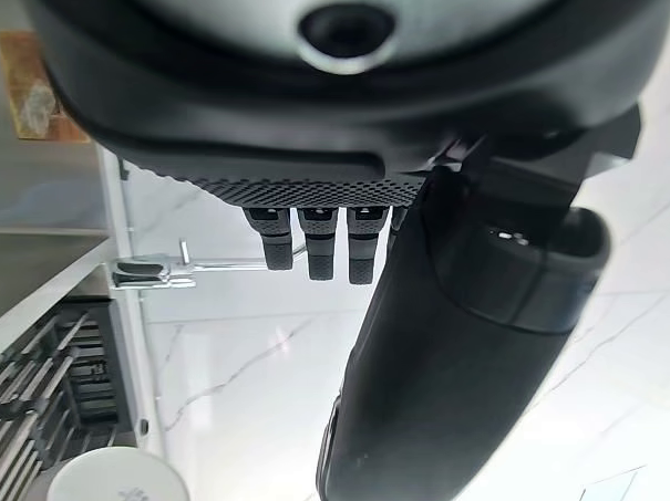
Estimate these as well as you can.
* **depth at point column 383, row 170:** 2.4 inches
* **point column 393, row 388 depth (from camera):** 2.4 inches
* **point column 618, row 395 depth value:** 36.2 inches
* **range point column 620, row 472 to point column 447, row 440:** 60.8 inches
